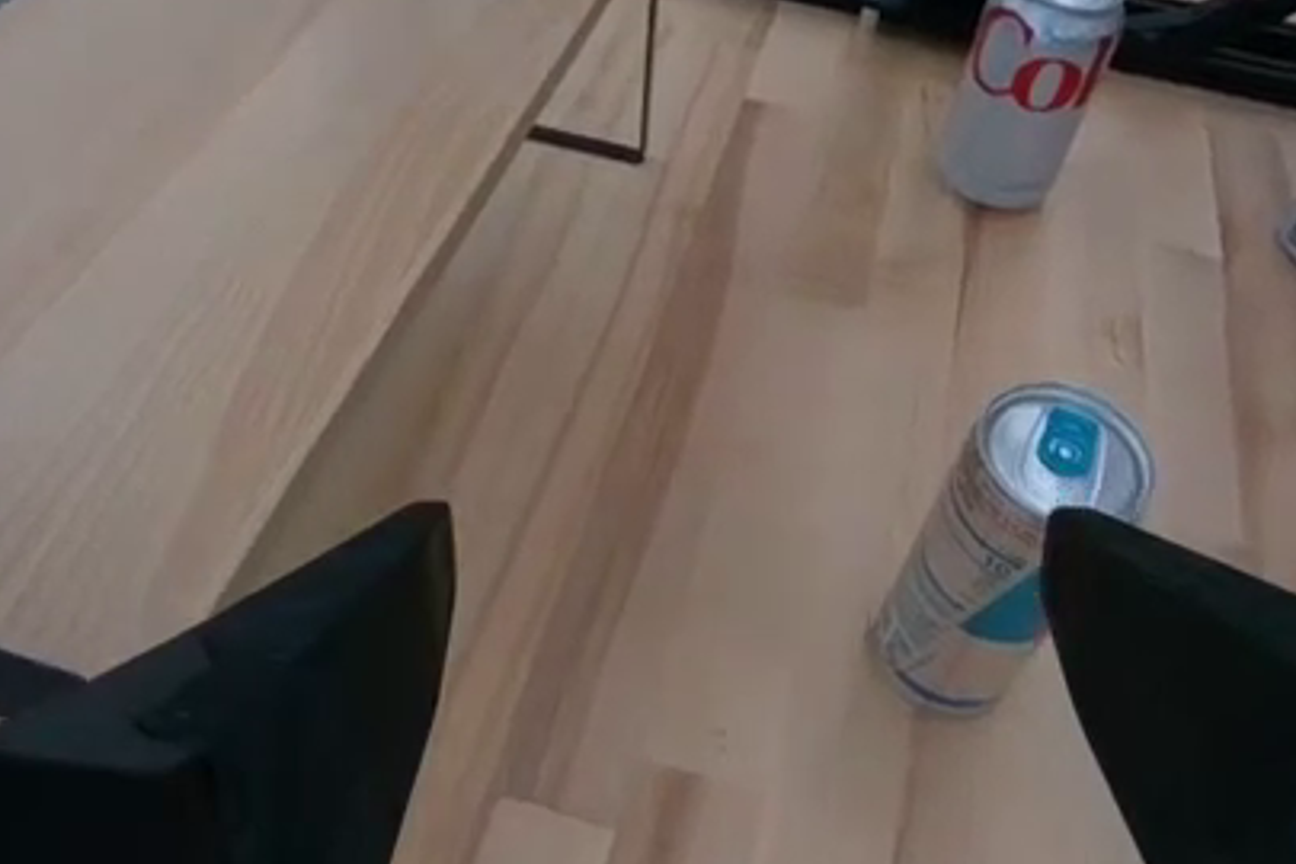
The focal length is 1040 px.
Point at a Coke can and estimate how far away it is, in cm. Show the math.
Position in the image: (1048, 27)
Edge pixels: (969, 54), (1085, 101)
Apparent size = sqrt((1085 - 969)**2 + (101 - 54)**2) = 125 px
Actual size ~ 6.1 cm
Depth = focal length * actual size / apparent size = 1040 * 6.1 / 125 = 50.8 cm
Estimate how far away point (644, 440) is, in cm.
45.3
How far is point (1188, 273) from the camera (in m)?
0.551
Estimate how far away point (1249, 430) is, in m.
0.484
